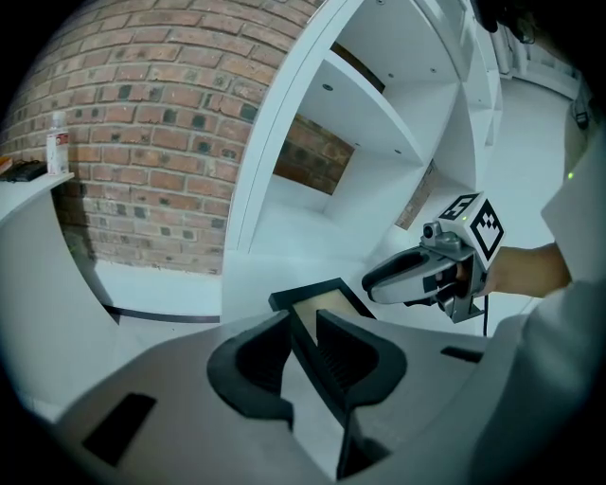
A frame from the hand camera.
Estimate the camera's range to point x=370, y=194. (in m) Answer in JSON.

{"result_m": 0.33}

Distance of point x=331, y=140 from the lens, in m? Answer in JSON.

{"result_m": 0.42}

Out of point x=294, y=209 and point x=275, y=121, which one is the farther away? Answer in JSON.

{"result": "point x=294, y=209"}

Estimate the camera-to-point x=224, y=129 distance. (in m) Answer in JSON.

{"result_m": 0.30}

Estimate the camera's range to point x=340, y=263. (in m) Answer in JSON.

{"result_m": 0.27}

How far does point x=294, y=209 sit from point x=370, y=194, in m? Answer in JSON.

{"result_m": 0.21}

